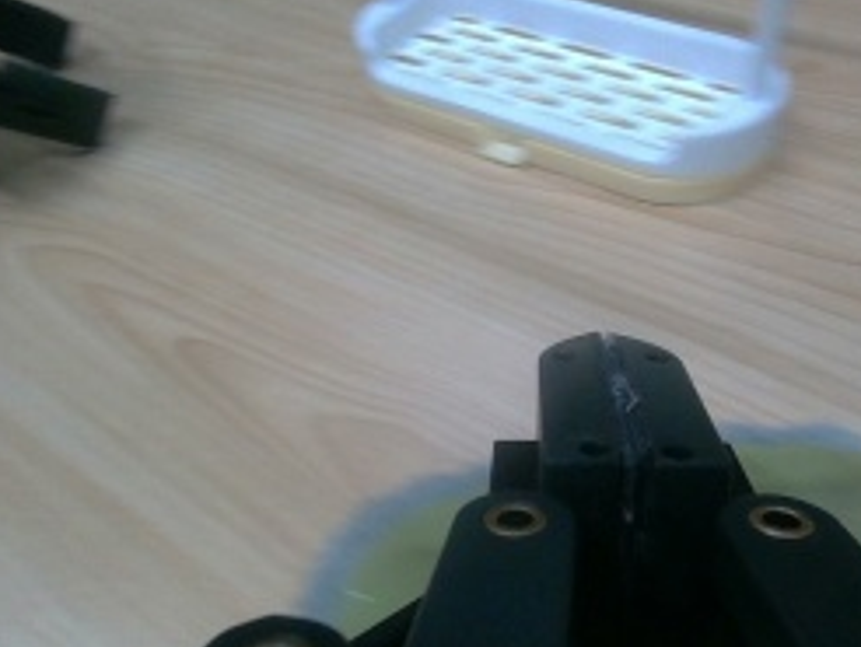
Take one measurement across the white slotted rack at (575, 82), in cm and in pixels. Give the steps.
True size ≈ 15.3 cm
Edge pixels: (369, 75), (789, 75)
Size in pixels = 789 - 369 = 420 px
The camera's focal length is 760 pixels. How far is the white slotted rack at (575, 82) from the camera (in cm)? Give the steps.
Depth = focal length * true size / size in pixels = 760 * 15.3 / 420 = 27.7 cm
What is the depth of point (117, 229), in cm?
27.2
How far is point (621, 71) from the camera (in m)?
0.287
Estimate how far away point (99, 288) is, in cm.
25.3
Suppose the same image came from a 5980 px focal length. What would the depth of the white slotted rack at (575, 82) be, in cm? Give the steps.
Depth = focal length * true size / size in pixels = 5980 * 15.3 / 420 = 217.8 cm
